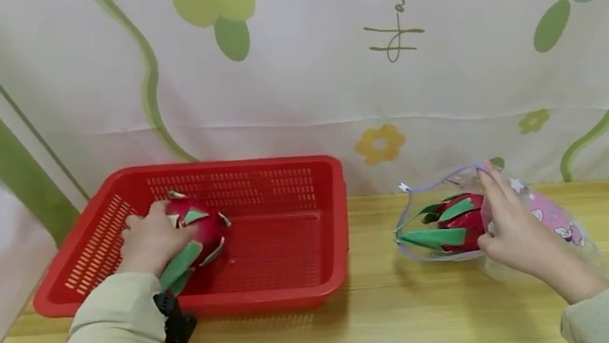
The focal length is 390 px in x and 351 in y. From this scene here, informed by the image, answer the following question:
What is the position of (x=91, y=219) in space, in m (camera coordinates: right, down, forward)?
(-0.277, 0.073, 0.562)

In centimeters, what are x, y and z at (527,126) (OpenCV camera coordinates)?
(33.8, -7.9, 56.1)

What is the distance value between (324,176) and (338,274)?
21.5cm

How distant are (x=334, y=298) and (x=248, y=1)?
40.8cm

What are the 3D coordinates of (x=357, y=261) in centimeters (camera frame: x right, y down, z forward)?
(7.9, 14.9, 56.7)

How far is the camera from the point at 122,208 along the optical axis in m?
0.622

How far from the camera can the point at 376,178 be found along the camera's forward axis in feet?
2.085

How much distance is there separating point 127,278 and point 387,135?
396 millimetres

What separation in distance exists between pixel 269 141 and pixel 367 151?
0.482ft

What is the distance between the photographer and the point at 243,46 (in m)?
0.495

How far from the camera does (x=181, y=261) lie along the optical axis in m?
0.521

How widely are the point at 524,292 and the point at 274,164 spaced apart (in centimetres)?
41.4

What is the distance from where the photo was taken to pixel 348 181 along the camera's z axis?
2.215 ft

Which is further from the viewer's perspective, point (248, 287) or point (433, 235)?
point (248, 287)

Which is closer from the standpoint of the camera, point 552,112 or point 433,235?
point 433,235

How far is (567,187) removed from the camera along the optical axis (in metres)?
0.612

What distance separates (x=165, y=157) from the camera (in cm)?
63.3

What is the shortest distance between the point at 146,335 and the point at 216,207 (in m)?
0.360

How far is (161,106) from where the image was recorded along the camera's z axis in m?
0.577

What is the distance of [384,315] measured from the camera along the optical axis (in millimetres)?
484
